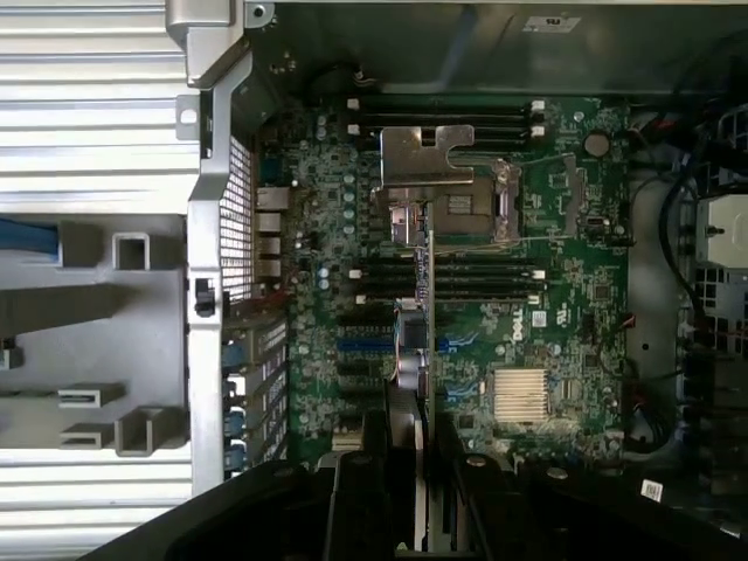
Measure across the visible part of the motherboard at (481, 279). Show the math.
Physical span ≈ 29.9 cm
Edge pixels: (262, 279), (627, 279)
Span in the image = 627 − 262 = 365 px
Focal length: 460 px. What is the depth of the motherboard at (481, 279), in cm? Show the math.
Distance from the camera = focal length × physical span / span in the image = 460 × 29.9 / 365 = 37.7 cm
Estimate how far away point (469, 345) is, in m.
0.382
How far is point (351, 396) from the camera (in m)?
0.385
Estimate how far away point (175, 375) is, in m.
0.405
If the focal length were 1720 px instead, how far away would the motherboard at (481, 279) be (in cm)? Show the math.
Distance from the camera = focal length × physical span / span in the image = 1720 × 29.9 / 365 = 140.9 cm
